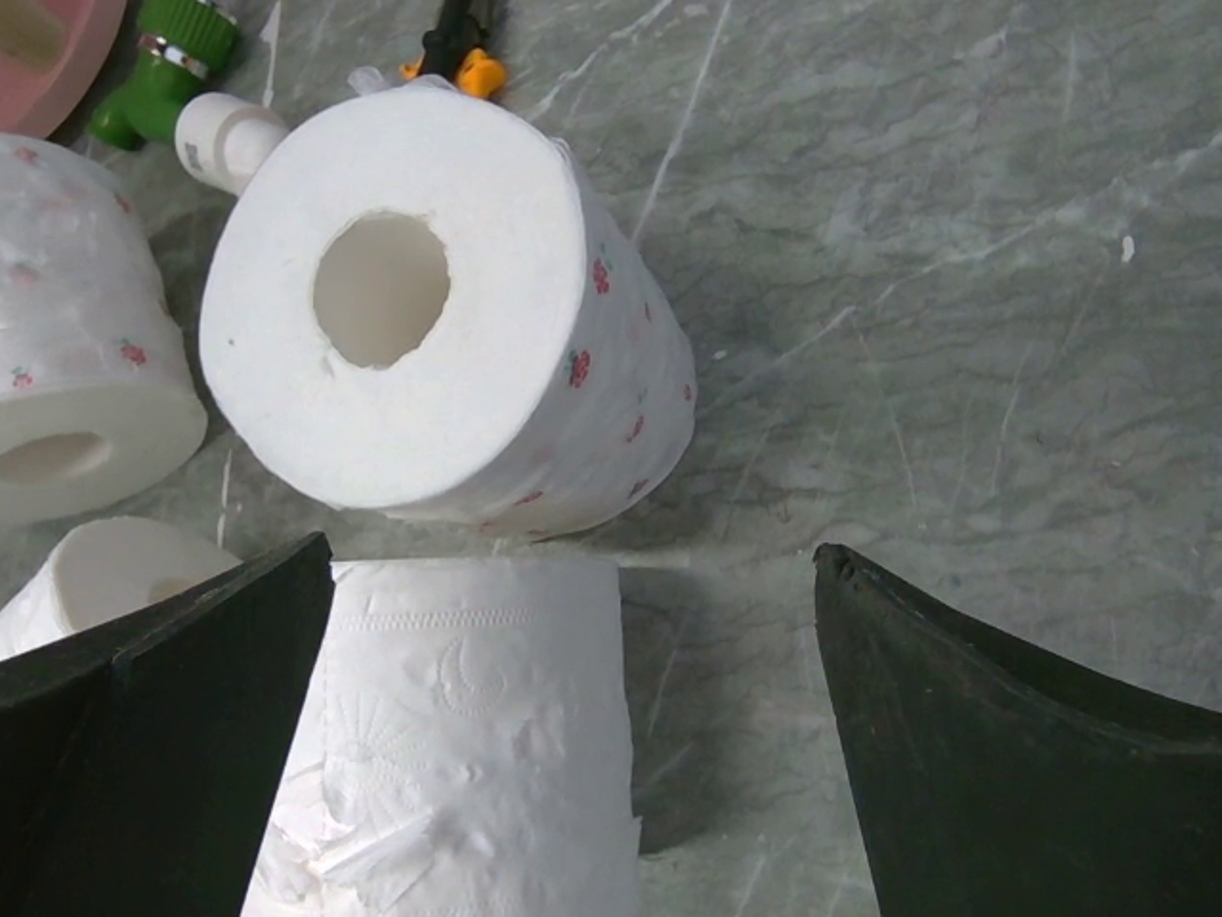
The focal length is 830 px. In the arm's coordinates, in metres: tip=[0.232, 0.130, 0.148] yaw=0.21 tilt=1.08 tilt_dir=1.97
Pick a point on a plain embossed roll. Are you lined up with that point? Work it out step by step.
Plain embossed roll: at (449, 807)
Spot straight below the gripper: (728, 580)
Error right in the picture ≈ -0.046 m
Error up in the picture ≈ -0.054 m
Picture right, in the arm's axes = (cos(yaw), sin(yaw)) = (cos(0.21), sin(0.21)) = (0.978, 0.208)
Picture up, in the arm's axes = (-sin(yaw), cos(yaw)) = (-0.208, 0.978)
Move = error right × picture right + error up × picture up = -0.046 × (0.978, 0.208) + (-0.054) × (-0.208, 0.978) = (-0.034, -0.062) m
Target = tip + move = (0.232, 0.130) + (-0.034, -0.062) = (0.198, 0.068) m
Length of the move = √((-0.034)² + (-0.062)²) = 0.071 m
Lined up (within 0.02 m)? 0.071 ≥ 0.02, so no
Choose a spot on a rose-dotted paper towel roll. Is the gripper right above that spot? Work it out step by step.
Rose-dotted paper towel roll: at (23, 405)
Spot straight below the gripper: (728, 580)
Error right in the picture ≈ -0.218 m
Error up in the picture ≈ 0.059 m
Picture right, in the arm's axes = (cos(yaw), sin(yaw)) = (cos(0.21), sin(0.21)) = (0.978, 0.208)
Picture up, in the arm's axes = (-sin(yaw), cos(yaw)) = (-0.208, 0.978)
Move = error right × picture right + error up × picture up = -0.218 × (0.978, 0.208) + 0.059 × (-0.208, 0.978) = (-0.225, 0.012) m
Target = tip + move = (0.232, 0.130) + (-0.225, 0.012) = (0.007, 0.142) m
Length of the move = √((-0.225)² + 0.012²) = 0.225 m
Lined up (within 0.02 m)? 0.225 ≥ 0.02, so no
